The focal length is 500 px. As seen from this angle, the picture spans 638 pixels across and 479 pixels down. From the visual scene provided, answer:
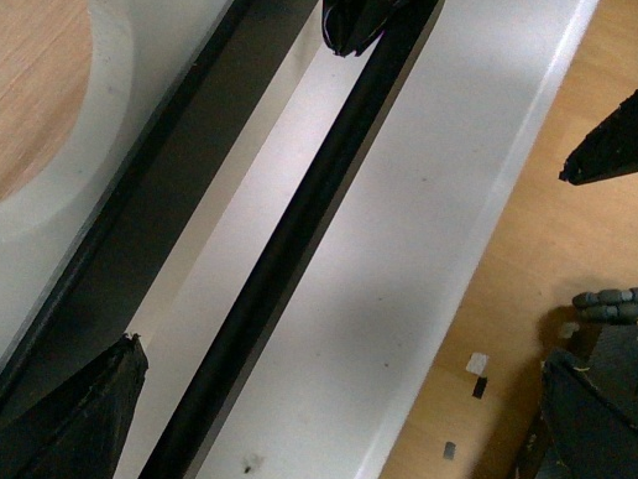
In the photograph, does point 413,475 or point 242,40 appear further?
point 413,475

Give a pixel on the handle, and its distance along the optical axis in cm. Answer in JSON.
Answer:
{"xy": [291, 256], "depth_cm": 10.2}

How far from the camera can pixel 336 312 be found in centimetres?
24.8

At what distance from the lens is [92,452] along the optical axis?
7.9 cm

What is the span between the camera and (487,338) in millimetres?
946

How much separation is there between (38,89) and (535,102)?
0.771 ft

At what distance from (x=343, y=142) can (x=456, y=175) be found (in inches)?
6.42

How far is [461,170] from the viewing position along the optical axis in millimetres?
258

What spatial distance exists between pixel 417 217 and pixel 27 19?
7.60 inches

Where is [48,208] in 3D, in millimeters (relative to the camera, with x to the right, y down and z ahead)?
(-47, -5, 82)

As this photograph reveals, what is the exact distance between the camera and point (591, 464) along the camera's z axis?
8.7 cm

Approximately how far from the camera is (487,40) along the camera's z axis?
0.905ft

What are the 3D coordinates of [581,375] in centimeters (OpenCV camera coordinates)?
(4.7, 2.4, 9.1)

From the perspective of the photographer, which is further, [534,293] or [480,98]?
[534,293]

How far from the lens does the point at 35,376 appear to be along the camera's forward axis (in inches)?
3.43

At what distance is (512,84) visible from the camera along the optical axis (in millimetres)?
267

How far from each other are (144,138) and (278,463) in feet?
0.631

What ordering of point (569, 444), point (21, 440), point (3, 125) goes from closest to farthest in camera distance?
point (21, 440) < point (569, 444) < point (3, 125)
